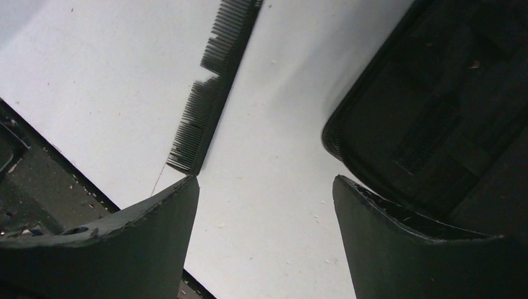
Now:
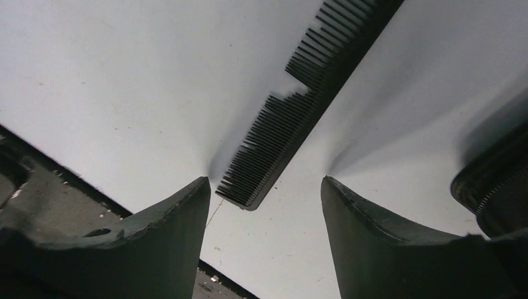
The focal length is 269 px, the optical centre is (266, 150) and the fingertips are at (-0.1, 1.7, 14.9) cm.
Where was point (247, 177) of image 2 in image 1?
[188, 147]
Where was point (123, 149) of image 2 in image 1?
[94, 128]
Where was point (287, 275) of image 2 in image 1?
[225, 252]
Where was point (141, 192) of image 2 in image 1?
[103, 164]
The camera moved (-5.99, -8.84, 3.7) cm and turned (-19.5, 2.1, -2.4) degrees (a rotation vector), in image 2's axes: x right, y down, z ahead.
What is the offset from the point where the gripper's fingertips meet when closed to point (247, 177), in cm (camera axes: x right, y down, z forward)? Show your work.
Same point in image 1: (188, 147)
Lens distortion: small
Corrected for the turn = (188, 147) rotated by (19.5, -2.1, 2.4) degrees = (174, 47)
Shift in y = 47 - 177 = -130 px
Pixels from centre = 47 - 150 = -103 px
Depth = (focal length * move down - pixels from centre * move ahead) / shift = (269 * (-8.84) - (-103) * 3.7) / (-130) = (-2377.96 - (-381.1)) / (-130) = -1996.86 / (-130) = 15.4 cm
Right of the camera = (x - centre x) * depth / focal length = (247 - 266) * 15.4 / 269 = -1.1 cm
Down from the camera = (y - centre y) * depth / focal length = (177 - 150) * 15.4 / 269 = 1.5 cm
Offset = (right, down, depth) - fingertips = (-1.1, 1.5, 15.4) - (-0.1, 1.7, 14.9) = (-1.0, -0.2, 0.5) cm
Would the fingertips close on that exact spot? yes
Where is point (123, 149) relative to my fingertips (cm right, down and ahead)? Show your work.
Same point in image 1: (94, 128)
Lens distortion: small
Corrected for the turn = (94, 128) rotated by (19.5, -2.1, 2.4) degrees = (65, 19)
Shift in y = 19 - 149 = -130 px
Pixels from centre = 19 - 150 = -131 px
Depth = (focal length * move down - pixels from centre * move ahead) / shift = (269 * (-8.84) - (-131) * 3.7) / (-130) = (-2377.96 - (-484.7)) / (-130) = -1893.26 / (-130) = 14.6 cm
Right of the camera = (x - centre x) * depth / focal length = (123 - 266) * 14.6 / 269 = -7.8 cm
Down from the camera = (y - centre y) * depth / focal length = (149 - 150) * 14.6 / 269 = -0.1 cm
Offset = (right, down, depth) - fingertips = (-7.8, -0.1, 14.6) - (-0.1, 1.7, 14.9) = (-7.7, -1.8, -0.3) cm
Would the fingertips close on that exact spot? no
